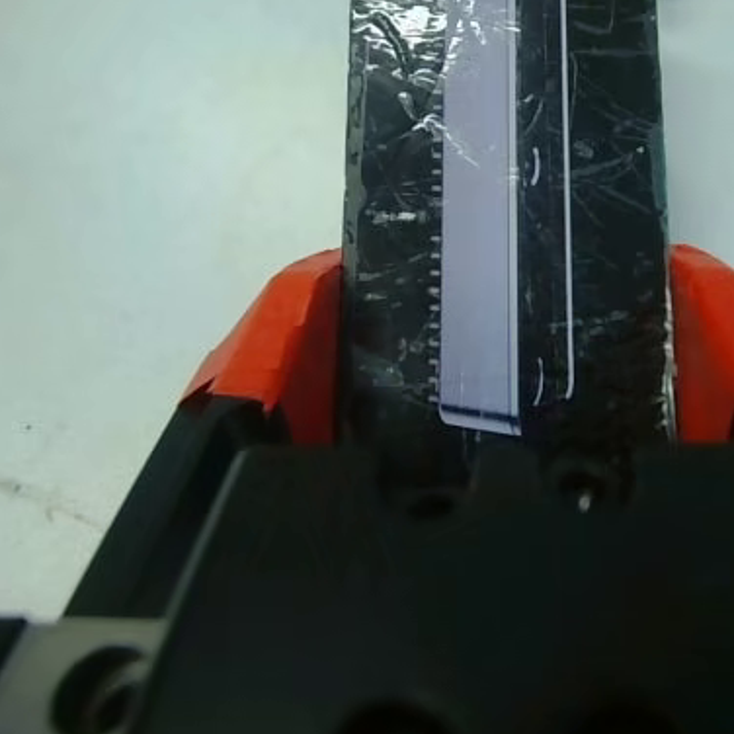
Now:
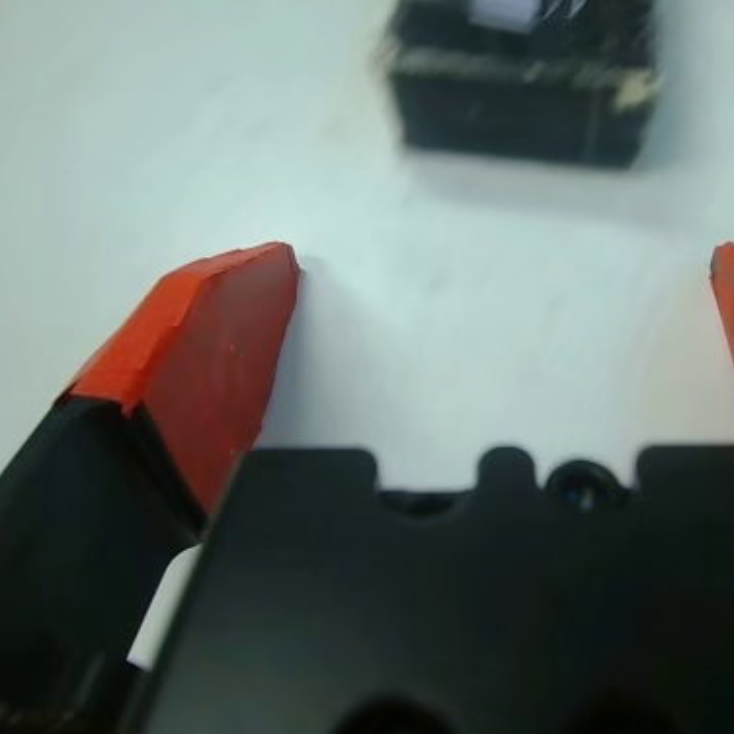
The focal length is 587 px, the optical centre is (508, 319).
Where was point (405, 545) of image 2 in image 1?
on the gripper
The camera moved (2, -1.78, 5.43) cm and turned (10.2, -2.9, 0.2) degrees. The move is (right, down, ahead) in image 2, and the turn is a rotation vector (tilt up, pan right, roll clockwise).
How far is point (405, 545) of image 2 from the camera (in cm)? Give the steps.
Same point in image 1: it moves with the camera, so can't triangulate
Depth ≈ 5.2 cm
